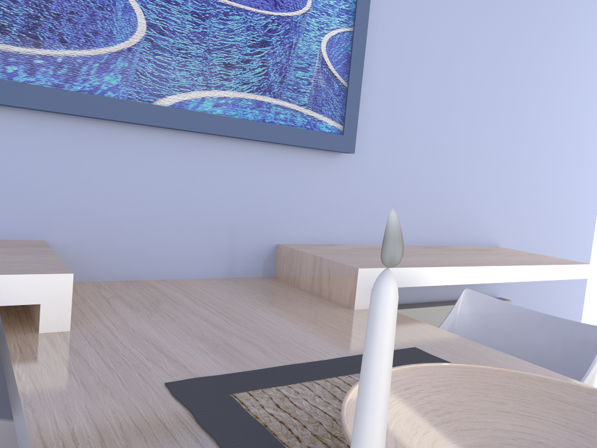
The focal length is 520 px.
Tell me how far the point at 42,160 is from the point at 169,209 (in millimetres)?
387

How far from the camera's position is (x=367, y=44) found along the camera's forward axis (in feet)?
6.50

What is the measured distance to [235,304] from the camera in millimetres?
1434

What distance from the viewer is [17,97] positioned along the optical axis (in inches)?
51.7

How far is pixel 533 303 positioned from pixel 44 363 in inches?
101

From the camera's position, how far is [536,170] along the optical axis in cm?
267

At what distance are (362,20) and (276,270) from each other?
96 centimetres

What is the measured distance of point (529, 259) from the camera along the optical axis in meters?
2.16

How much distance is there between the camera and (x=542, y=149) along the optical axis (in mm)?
2678

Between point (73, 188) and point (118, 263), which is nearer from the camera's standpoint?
point (73, 188)

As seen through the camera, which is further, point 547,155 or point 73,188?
point 547,155

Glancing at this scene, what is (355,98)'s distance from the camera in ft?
6.21

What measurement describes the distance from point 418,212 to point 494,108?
66cm

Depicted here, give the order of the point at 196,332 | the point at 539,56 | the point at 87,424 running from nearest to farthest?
the point at 87,424, the point at 196,332, the point at 539,56

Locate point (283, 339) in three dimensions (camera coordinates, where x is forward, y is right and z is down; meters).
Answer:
(1.16, -0.03, 0.26)

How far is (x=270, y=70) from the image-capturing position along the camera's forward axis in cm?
169

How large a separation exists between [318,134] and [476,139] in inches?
37.3

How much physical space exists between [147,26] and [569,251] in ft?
8.42

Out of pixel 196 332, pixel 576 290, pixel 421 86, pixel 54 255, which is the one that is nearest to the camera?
pixel 196 332

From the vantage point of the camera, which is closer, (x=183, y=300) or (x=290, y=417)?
(x=290, y=417)

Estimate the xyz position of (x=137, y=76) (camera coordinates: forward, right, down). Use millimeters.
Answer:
(1469, -456, -420)

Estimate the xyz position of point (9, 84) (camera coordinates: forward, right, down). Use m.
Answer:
(1.30, -0.73, -0.35)

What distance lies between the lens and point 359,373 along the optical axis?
992 millimetres
